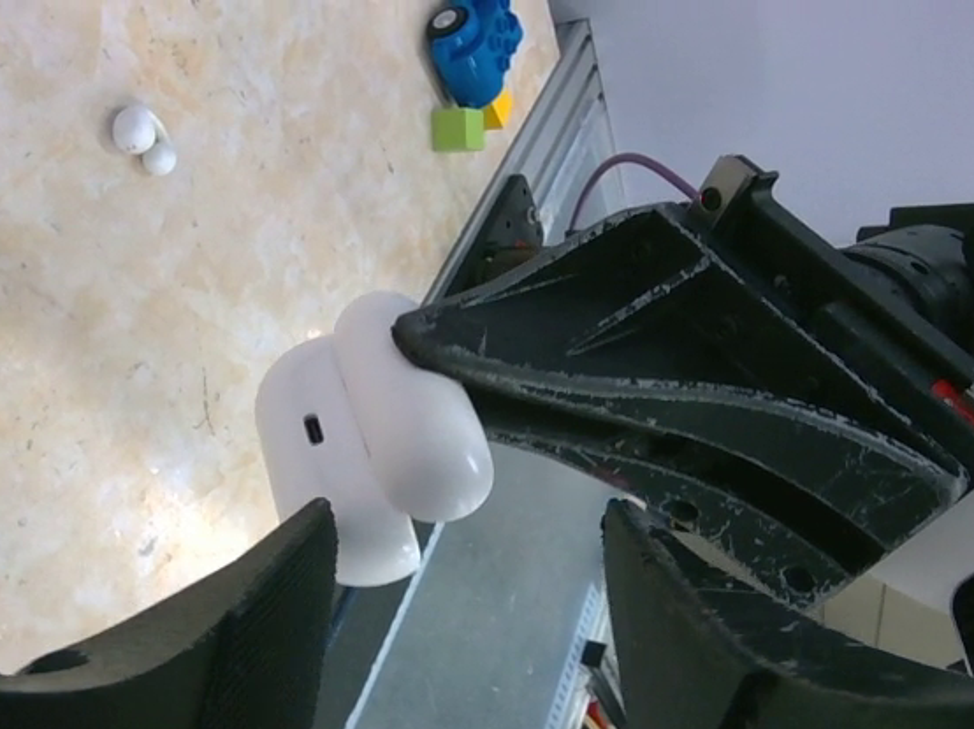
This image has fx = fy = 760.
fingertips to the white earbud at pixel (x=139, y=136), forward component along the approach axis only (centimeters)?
Roughly 19.1 cm.
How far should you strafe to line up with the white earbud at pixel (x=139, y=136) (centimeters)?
Roughly 12.9 cm left.
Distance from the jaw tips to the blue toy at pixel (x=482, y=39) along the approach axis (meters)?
0.409 m in the pointing direction.
